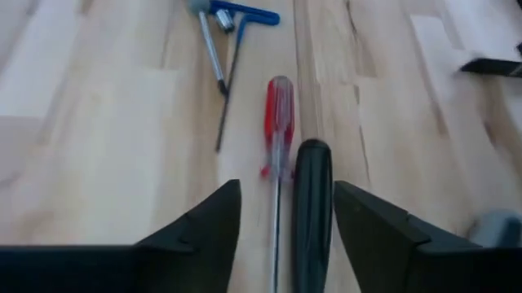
the black screwdriver at (313, 203) offset above or below gripper aim (wrist camera): Down 1.7 inches.
TCP delta to the red screwdriver at (277, 114): Left 0.0 inches, up 0.3 inches and forward 4.4 inches.
the black screwdriver at (313, 203) approach-axis distance ahead of gripper: 2.4 inches.
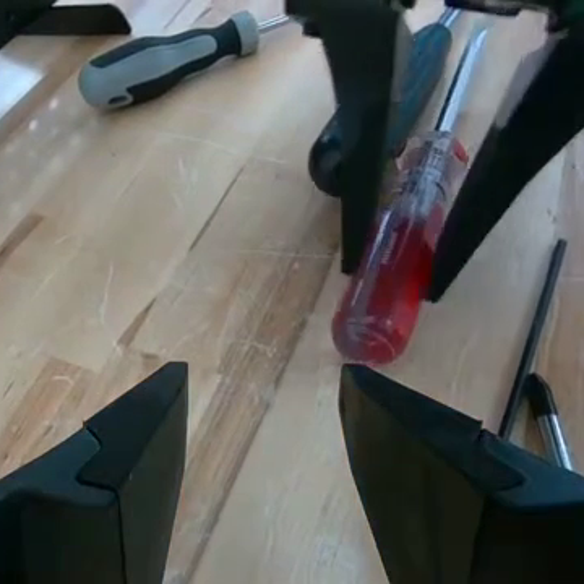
the black-and-grey screwdriver at (164, 65) offset above or below gripper aim (wrist camera): Up 3.0 inches.
the black-and-grey screwdriver at (164, 65) approach-axis distance ahead of gripper: 8.3 inches.
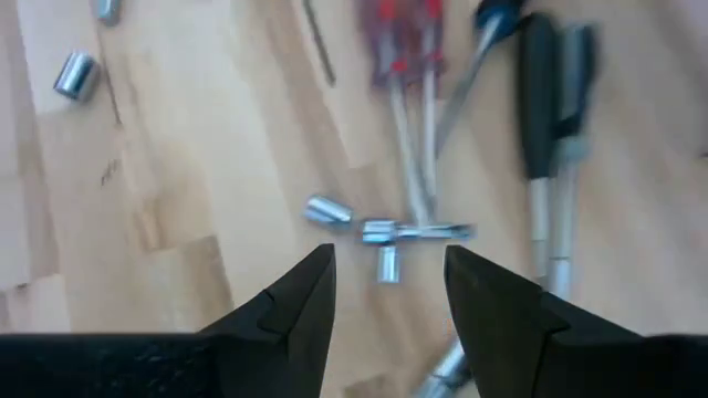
the red-handled screwdrivers at (403, 50) offset above or below gripper aim (wrist camera): Up 2.6 inches.
the red-handled screwdrivers at (403, 50) approach-axis distance ahead of gripper: 7.0 inches.
